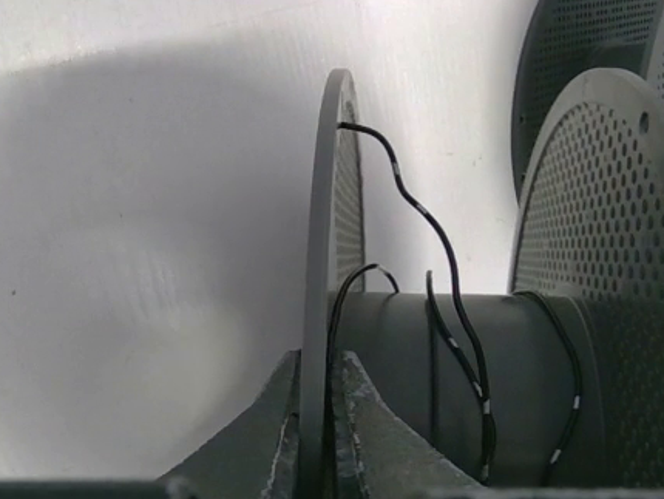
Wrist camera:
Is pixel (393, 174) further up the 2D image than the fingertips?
yes
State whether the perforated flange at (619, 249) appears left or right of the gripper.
right
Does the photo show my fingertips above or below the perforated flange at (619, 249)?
below
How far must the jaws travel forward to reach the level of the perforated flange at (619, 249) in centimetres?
2.1
